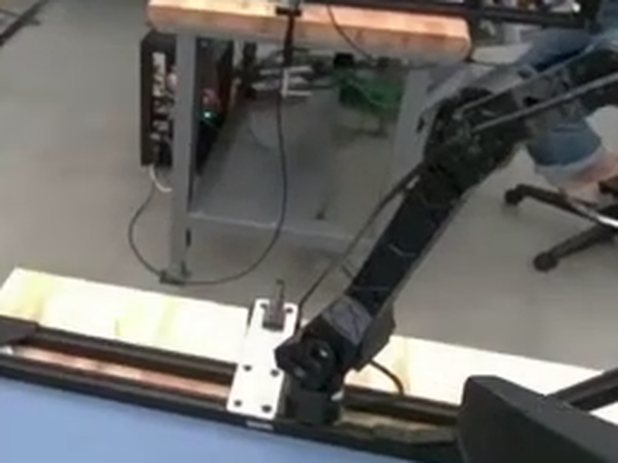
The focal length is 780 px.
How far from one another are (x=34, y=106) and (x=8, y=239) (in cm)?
103.1

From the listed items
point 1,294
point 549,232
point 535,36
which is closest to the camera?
point 1,294

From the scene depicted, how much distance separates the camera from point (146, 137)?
9.184 feet

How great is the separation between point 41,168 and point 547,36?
173.6cm

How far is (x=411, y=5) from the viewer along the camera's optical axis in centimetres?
197.8

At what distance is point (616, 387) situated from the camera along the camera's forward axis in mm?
740

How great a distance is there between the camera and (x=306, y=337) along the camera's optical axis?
76.0 centimetres

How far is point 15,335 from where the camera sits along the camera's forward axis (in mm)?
839

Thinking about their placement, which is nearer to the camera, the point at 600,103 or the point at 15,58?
the point at 600,103

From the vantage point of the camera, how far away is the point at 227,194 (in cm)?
240.4

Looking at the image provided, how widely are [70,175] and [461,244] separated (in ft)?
4.561

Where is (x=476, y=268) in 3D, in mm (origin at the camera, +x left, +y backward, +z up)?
(-501, -2560, -120)

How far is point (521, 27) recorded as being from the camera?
199.7 centimetres

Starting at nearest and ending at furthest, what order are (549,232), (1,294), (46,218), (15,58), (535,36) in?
(1,294) → (535,36) → (46,218) → (549,232) → (15,58)

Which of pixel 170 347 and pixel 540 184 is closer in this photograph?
pixel 170 347

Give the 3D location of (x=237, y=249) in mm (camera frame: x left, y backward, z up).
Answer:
(234, -2447, -57)

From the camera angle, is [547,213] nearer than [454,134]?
No

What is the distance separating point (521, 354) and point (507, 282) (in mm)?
332

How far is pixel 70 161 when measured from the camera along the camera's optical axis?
285.7 cm

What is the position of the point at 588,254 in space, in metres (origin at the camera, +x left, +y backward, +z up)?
(-0.869, -2.699, -0.079)

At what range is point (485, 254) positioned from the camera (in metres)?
2.633

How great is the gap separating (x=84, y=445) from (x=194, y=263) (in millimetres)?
1619

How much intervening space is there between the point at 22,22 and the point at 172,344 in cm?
364.0
